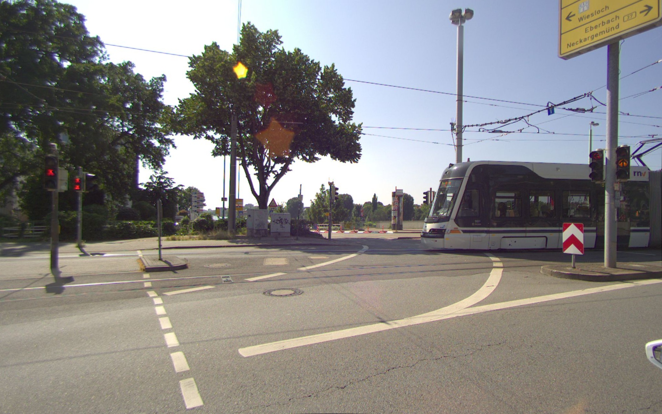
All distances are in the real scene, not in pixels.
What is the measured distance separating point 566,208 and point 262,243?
13298 millimetres

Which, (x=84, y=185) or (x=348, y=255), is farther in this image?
(x=84, y=185)

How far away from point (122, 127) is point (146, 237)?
27181mm

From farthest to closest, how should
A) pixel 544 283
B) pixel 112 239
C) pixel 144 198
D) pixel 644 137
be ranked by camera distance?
pixel 144 198
pixel 644 137
pixel 112 239
pixel 544 283

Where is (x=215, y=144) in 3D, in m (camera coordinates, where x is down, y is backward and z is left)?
(-4.96, -26.93, 9.37)

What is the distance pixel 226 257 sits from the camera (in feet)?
34.3

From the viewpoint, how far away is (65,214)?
16.4 metres

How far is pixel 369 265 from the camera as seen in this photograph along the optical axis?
9.49 meters

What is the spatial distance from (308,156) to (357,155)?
6.03m

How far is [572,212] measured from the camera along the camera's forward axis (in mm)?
14566

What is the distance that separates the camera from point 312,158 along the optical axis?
30386mm

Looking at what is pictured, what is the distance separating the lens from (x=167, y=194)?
3380cm

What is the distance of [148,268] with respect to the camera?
27.9ft

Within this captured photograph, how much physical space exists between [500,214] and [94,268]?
13.7 m

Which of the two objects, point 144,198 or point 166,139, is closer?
point 144,198

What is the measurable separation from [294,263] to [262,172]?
55.6ft

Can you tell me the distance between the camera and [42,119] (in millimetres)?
22280

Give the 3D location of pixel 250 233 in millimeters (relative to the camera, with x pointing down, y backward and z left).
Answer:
(1305, -19349, 4738)

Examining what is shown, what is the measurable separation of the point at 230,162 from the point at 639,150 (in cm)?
2117

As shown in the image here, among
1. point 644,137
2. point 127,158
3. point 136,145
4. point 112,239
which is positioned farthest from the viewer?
point 127,158

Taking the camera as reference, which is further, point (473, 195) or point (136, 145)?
point (136, 145)

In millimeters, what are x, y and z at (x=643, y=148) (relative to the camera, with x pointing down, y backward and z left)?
(-2822, -16426, -14992)

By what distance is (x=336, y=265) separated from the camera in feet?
30.2
